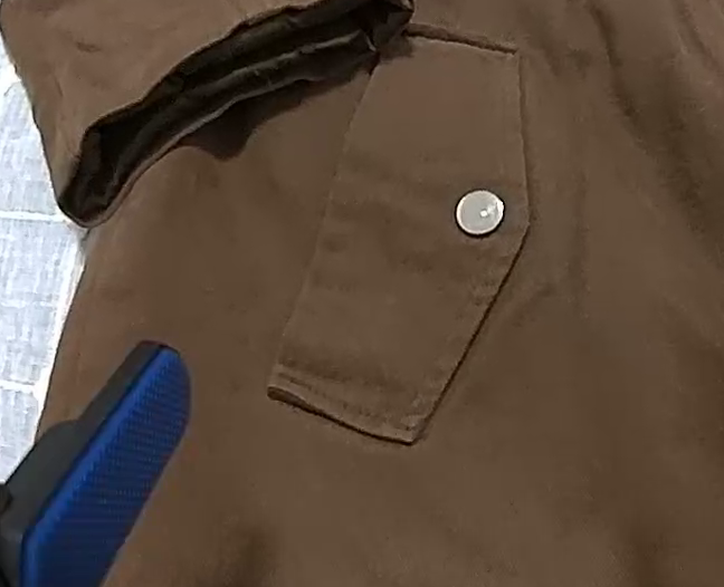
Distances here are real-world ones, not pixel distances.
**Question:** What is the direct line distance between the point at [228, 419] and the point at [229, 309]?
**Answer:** The distance is about 3.6 cm.

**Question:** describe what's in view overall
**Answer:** A brown fabric garment fills most of the frame, with a sleeve-like opening at the upper left and an angled flap with a shiny round snap near the middle. A blue and black gripper finger reaches in from the lower left. A strip of pale, light-lined surface shows along the left edge.

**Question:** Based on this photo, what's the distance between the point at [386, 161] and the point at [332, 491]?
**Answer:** Just about 10.7 cm.

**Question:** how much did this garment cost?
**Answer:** I can't tell the price from the photo.

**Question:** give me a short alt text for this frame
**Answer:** Close-up of a brown garment with a snap-fastened flap, with a blue and black gripper finger at the lower left.

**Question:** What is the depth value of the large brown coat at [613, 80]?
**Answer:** About 21.9 cm.

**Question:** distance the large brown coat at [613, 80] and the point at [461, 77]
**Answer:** It comes to 5.4 cm.

